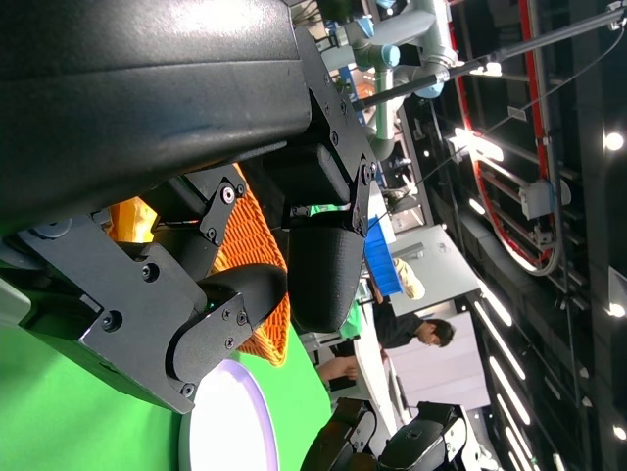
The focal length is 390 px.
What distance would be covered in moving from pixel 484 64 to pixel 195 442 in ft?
3.411

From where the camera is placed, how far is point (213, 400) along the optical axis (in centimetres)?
42.5

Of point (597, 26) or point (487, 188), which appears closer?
point (597, 26)

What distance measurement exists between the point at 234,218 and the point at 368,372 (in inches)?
43.46

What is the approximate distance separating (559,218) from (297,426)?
154.90 inches

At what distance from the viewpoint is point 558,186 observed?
3.625 metres

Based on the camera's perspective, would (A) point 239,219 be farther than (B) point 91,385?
Yes

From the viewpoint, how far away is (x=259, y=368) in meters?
0.593

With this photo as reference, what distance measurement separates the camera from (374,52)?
142.3 centimetres

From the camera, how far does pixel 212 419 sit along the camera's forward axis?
0.416m

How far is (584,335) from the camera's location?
13.415 feet

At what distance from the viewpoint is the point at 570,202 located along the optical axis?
368.3cm

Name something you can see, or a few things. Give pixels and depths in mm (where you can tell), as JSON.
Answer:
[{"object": "person", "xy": [421, 329]}, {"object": "basket", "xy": [252, 235], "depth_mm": 553}, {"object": "plate", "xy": [230, 423], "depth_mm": 447}]

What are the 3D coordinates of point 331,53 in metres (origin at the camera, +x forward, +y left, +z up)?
(1.479, -0.042, 0.708)

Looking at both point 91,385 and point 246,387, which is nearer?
point 91,385

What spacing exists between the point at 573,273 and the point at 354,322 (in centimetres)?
367.0

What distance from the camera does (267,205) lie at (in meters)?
1.029

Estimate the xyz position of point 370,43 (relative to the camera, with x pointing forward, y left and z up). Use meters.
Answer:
(1.463, -0.192, 0.739)
